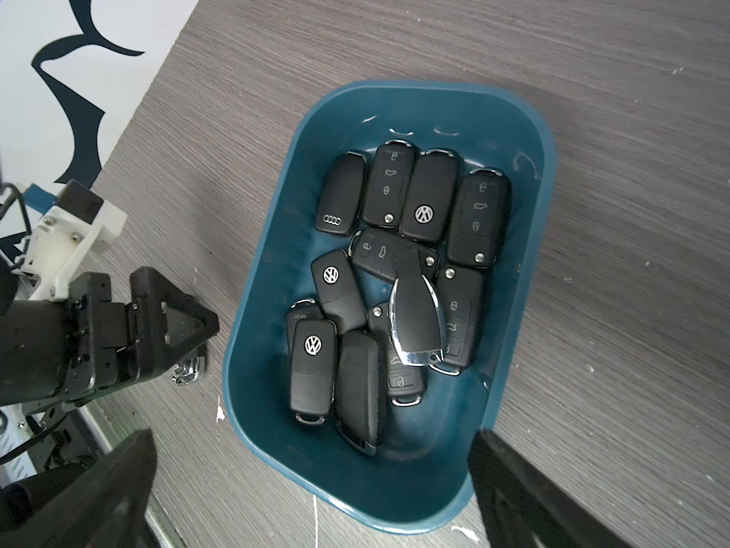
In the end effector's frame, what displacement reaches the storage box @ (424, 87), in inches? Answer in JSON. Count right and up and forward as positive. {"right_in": 2.5, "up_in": 3.4, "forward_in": 6.9}
